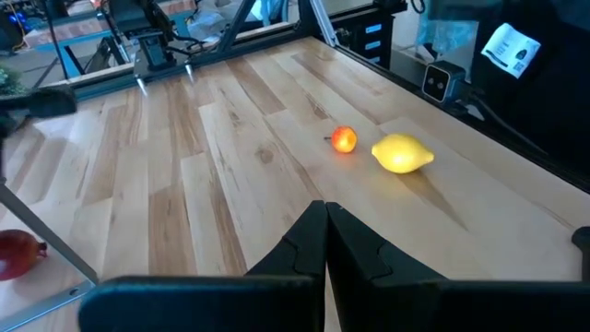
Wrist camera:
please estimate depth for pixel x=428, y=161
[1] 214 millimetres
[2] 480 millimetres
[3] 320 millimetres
3
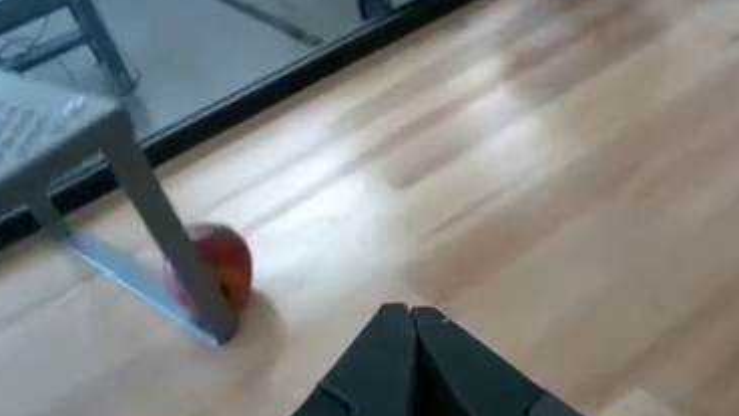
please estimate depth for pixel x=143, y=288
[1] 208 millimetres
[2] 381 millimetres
2
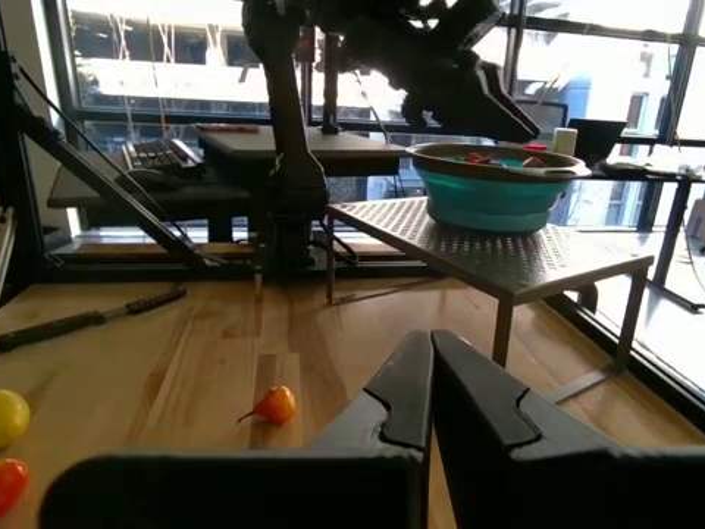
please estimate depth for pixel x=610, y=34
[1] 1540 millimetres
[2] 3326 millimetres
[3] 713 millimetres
2
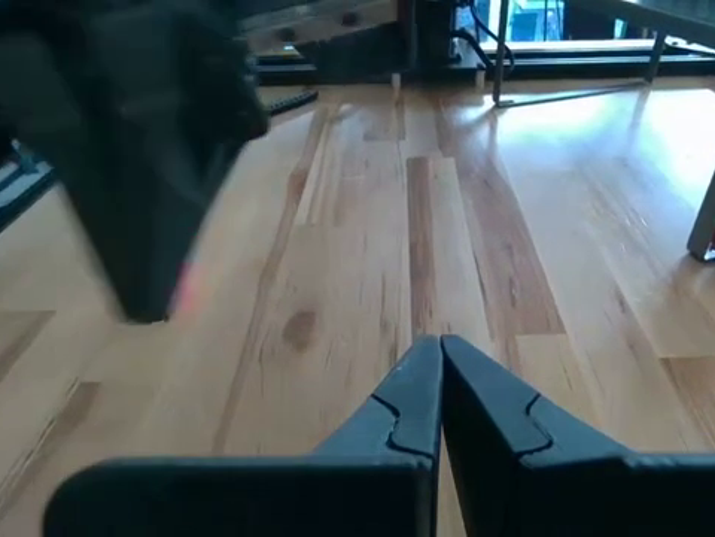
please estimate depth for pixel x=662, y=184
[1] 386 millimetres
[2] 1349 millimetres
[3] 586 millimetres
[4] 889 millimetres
1
